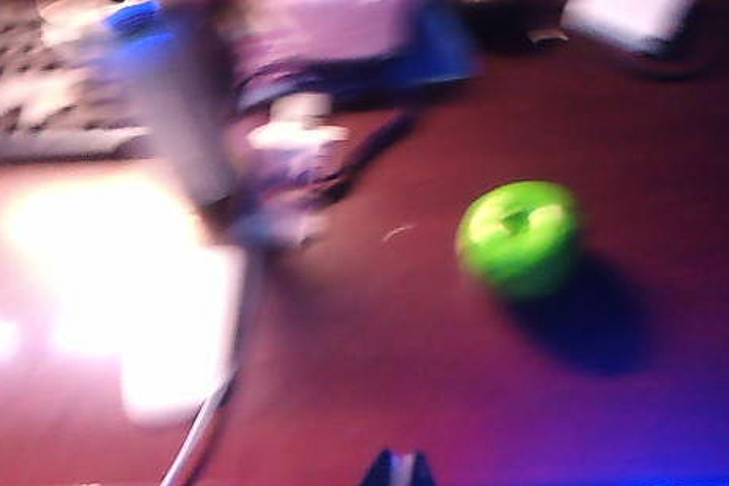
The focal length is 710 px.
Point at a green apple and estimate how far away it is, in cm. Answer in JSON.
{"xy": [521, 235], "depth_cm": 47.2}
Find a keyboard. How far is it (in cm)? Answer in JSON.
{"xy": [33, 99], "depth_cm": 58.7}
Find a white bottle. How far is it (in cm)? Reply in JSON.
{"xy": [172, 106], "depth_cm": 46.8}
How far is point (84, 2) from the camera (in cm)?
41.1
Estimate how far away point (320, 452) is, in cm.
46.1
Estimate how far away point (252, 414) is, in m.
0.473
